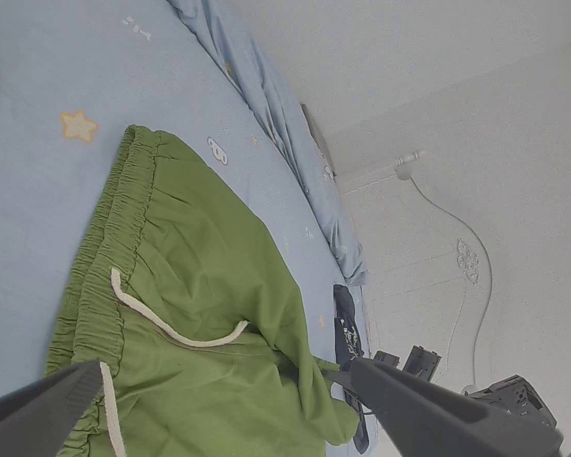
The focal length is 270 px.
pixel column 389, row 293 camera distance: 132.3 centimetres
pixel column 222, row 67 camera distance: 53.8 centimetres
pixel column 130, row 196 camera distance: 18.5 centimetres
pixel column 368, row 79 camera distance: 169.2 centimetres
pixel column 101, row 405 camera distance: 11.6 centimetres
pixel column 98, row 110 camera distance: 19.5 centimetres
